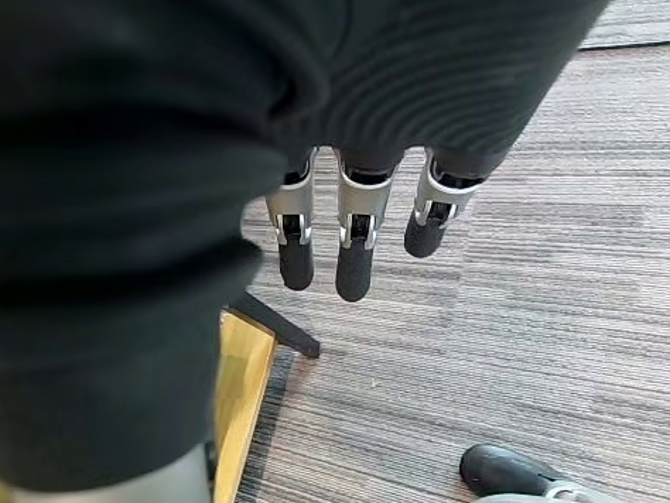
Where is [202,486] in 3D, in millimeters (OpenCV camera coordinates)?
(-20, 35, 60)

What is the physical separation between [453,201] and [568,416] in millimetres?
483

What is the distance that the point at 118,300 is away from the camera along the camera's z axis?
0.046 meters

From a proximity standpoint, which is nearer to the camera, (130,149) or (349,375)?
(130,149)

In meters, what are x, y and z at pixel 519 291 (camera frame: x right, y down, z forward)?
(0.245, 0.055, 0.572)

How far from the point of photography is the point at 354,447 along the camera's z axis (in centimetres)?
55.5

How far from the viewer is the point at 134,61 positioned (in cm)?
4.0

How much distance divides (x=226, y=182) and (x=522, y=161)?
26.53 inches

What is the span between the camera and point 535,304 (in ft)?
1.834

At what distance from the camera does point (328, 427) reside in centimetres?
57.7

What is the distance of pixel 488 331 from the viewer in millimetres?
563

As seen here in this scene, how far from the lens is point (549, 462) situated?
1.574 ft

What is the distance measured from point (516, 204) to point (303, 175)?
0.577 m

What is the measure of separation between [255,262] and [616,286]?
59.9 cm

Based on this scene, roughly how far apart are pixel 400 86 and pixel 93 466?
65 millimetres

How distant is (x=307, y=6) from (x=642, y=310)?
1.996 ft

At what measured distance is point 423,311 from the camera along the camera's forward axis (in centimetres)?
60.2

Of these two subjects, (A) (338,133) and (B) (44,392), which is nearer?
(B) (44,392)

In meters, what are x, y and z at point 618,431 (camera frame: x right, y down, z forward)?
(0.322, 0.205, 0.471)

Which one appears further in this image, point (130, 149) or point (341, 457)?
point (341, 457)

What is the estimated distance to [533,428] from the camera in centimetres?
49.9

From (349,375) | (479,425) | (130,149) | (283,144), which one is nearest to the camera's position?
(130,149)

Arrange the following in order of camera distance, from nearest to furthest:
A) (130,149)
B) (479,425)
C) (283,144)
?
(130,149)
(283,144)
(479,425)
